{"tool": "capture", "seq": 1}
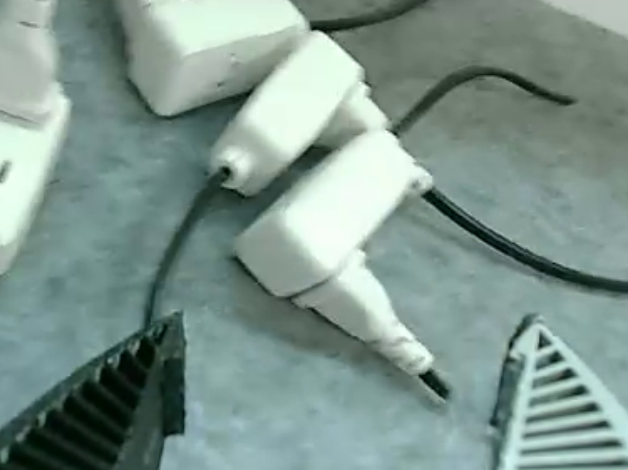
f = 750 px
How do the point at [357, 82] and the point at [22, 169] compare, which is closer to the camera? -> point at [22, 169]
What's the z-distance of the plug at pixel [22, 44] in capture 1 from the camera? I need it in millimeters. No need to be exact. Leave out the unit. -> 164
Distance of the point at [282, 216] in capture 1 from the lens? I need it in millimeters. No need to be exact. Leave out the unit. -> 189
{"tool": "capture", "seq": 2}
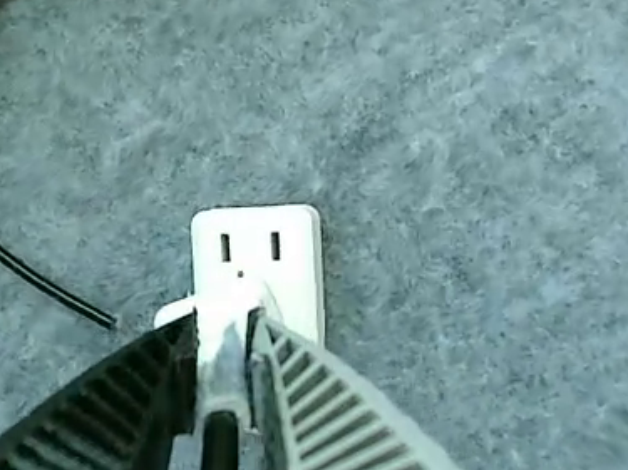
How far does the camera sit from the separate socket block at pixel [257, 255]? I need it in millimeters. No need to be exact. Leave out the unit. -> 180
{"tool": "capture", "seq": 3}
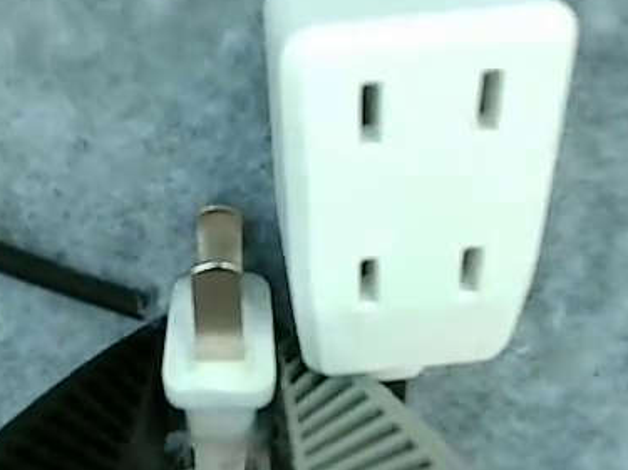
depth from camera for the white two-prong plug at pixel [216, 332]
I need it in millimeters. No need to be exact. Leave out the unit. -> 99
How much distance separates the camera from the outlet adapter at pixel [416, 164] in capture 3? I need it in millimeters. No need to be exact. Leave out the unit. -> 83
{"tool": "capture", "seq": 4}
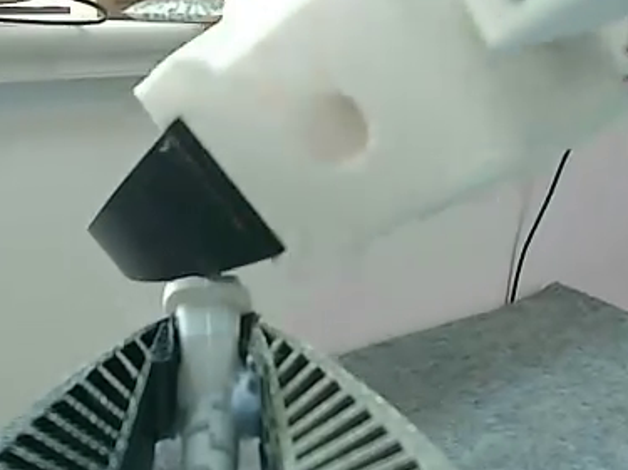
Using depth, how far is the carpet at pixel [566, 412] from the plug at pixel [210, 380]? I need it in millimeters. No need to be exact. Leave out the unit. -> 483
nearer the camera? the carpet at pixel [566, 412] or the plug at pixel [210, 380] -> plug
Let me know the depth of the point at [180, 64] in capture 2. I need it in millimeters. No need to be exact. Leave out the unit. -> 196
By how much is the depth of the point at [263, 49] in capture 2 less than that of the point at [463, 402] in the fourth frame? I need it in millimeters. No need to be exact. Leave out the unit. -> 363
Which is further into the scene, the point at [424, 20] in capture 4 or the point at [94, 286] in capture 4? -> point at [94, 286] in capture 4
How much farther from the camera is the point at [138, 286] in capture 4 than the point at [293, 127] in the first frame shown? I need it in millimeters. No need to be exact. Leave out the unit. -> 276
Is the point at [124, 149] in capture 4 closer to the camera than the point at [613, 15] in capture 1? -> no
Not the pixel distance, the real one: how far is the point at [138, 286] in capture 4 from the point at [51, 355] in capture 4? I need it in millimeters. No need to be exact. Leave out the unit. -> 69
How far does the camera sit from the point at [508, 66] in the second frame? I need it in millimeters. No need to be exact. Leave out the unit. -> 193
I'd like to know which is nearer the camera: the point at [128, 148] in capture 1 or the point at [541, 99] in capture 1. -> point at [128, 148] in capture 1
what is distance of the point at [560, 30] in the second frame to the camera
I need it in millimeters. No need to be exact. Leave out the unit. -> 193
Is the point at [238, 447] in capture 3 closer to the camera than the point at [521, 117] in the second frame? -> yes
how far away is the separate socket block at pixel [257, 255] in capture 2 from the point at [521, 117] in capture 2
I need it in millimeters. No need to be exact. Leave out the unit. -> 74
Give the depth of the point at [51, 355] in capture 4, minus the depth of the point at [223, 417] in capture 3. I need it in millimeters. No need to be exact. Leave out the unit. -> 349
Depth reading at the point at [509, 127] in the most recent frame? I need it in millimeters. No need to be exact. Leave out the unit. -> 111
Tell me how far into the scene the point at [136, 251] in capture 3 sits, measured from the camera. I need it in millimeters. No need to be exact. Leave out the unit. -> 102
